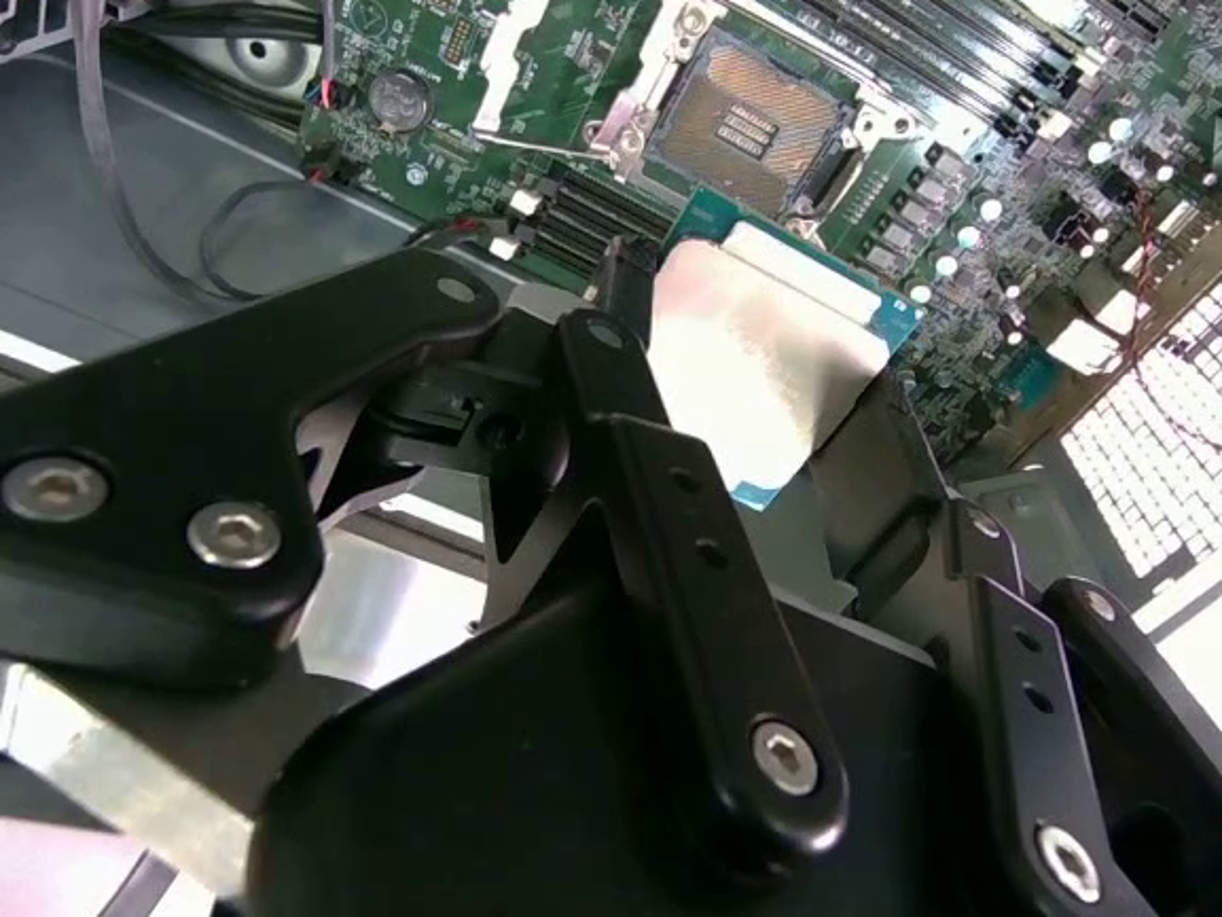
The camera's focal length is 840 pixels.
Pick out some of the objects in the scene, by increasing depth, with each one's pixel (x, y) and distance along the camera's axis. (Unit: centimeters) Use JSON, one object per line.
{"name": "black cable", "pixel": [210, 253], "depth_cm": 25.1}
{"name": "black cable", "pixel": [257, 22], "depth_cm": 29.3}
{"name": "black cable", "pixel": [469, 227], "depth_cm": 29.8}

